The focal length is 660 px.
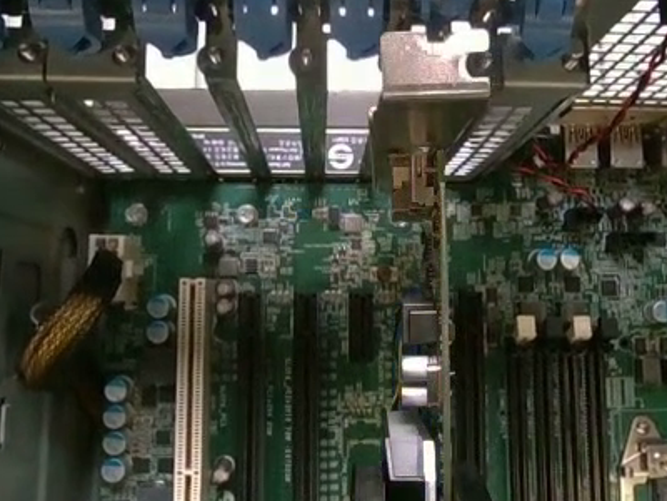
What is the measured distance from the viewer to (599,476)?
24.3 cm

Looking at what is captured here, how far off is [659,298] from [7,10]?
0.781 feet

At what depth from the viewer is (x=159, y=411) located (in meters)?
0.243

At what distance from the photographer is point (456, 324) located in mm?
249

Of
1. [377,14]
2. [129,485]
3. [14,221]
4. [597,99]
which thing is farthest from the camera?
[129,485]

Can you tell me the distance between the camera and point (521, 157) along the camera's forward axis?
9.80 inches

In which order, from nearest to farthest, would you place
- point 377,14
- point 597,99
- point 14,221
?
point 377,14
point 14,221
point 597,99

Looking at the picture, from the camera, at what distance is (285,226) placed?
25.4 cm

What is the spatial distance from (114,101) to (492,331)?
0.160m

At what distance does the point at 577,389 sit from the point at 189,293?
148mm

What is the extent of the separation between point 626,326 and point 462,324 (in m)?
0.065

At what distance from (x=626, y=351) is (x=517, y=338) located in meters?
0.051

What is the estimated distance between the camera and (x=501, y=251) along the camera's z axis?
0.254m

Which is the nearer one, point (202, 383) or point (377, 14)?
point (377, 14)

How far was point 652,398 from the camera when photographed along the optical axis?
0.816 ft

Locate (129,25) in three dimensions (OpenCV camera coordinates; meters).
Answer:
(-0.045, -0.049, 0.144)

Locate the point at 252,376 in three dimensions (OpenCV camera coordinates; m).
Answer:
(-0.030, 0.046, 0.246)

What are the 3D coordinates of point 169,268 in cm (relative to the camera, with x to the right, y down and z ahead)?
(-6.2, 0.6, 25.0)

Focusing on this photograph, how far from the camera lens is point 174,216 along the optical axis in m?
0.253

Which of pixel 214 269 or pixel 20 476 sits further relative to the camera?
pixel 214 269

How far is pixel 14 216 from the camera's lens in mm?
193

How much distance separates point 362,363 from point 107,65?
146 millimetres
